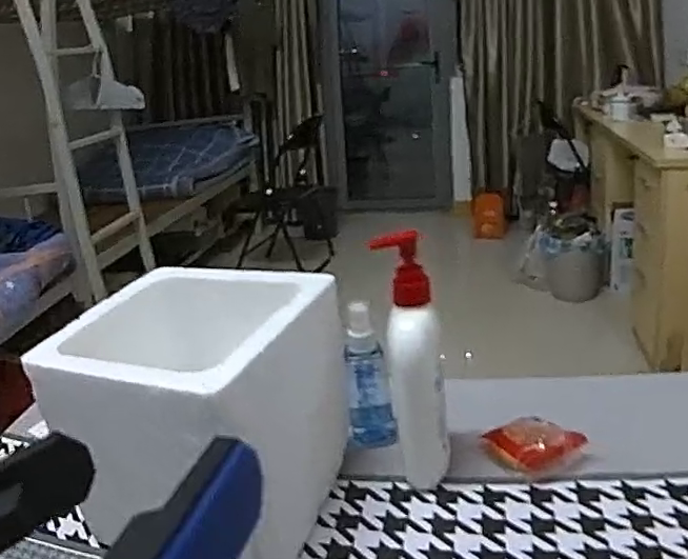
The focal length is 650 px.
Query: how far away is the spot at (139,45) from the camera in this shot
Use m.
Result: 4.045 metres
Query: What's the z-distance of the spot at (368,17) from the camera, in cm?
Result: 388.8 centimetres
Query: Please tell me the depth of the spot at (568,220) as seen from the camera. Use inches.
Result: 104.7 inches
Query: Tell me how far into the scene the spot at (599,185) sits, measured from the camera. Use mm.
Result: 2801 millimetres
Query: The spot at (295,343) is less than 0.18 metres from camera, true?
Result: no
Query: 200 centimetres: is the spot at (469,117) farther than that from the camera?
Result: yes
